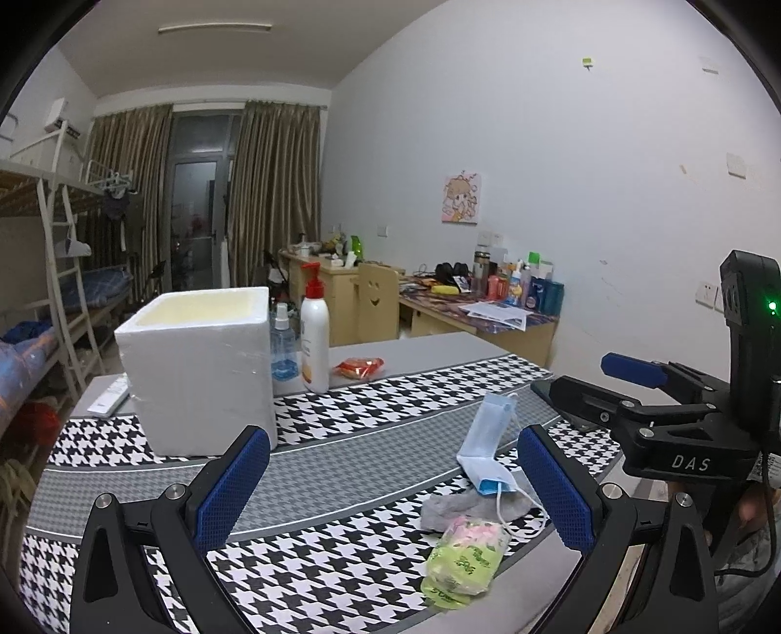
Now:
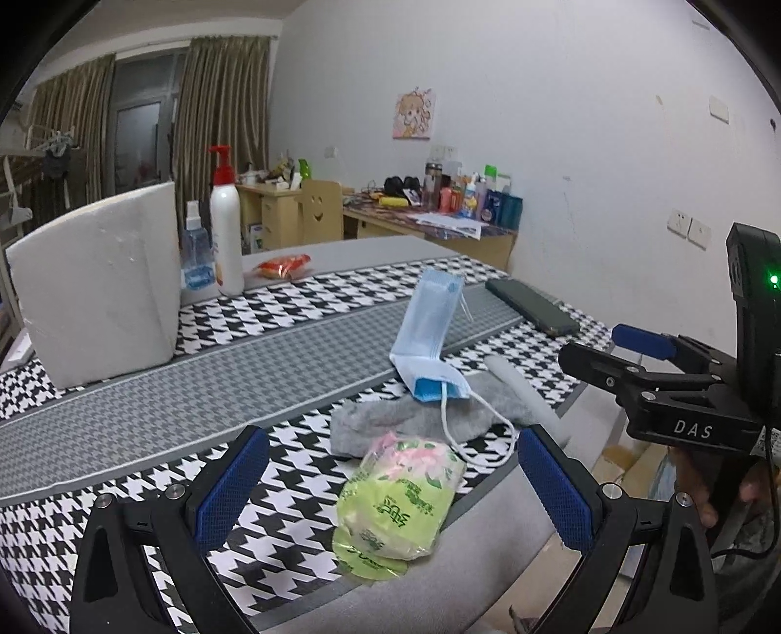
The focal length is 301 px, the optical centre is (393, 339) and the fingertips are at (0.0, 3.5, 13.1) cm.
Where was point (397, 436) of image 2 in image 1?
[466, 518]
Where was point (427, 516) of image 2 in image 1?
[486, 568]
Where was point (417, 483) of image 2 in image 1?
[480, 548]
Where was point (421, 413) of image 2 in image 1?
[482, 502]
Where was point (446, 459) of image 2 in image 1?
[499, 533]
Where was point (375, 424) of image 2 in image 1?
[452, 510]
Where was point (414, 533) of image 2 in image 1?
[478, 578]
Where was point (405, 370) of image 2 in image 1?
[470, 469]
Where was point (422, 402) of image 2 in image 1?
[483, 495]
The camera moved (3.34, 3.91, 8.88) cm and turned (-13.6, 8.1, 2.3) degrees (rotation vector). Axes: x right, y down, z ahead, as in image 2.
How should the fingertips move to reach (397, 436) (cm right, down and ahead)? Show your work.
In image 1: (466, 518)
Lens distortion: too large to triangulate
Depth ~ 18.2 cm
Right of the camera ~ 0.3 cm
Down from the camera ~ 6.1 cm
Offset = (right, down, depth) - fingertips = (0.3, 6.1, 18.2) - (0.0, 3.5, 13.1) = (0.3, 2.6, 5.1) cm
If I closed now, would that point be between the fingertips? no
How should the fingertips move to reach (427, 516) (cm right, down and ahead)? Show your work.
In image 1: (486, 568)
Lens distortion: too large to triangulate
Depth ~ 13.4 cm
Right of the camera ~ 1.8 cm
Down from the camera ~ 9.0 cm
Offset = (right, down, depth) - fingertips = (1.8, 9.0, 13.4) - (0.0, 3.5, 13.1) = (1.8, 5.5, 0.3) cm
If I closed now, would that point be between the fingertips? no
